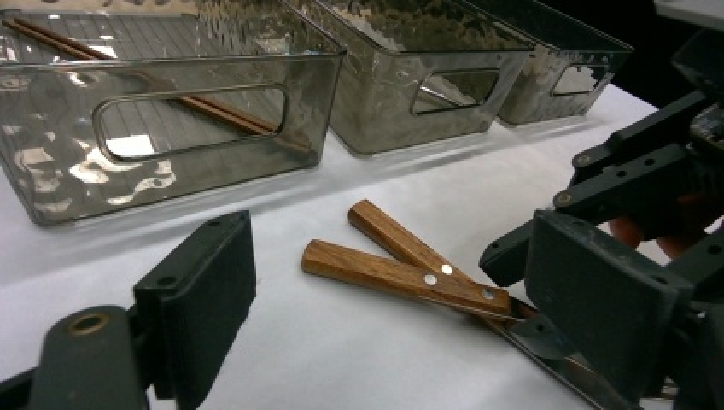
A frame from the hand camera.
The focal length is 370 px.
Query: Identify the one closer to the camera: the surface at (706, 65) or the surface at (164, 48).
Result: the surface at (706, 65)
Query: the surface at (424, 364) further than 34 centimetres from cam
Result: no
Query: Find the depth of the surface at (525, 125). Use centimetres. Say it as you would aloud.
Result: thirty-six centimetres
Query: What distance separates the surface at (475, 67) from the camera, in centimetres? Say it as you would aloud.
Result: twenty-six centimetres
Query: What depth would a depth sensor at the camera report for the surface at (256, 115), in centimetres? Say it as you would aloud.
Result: twenty-six centimetres
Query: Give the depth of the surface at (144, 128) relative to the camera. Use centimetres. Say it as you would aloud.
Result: twenty-three centimetres
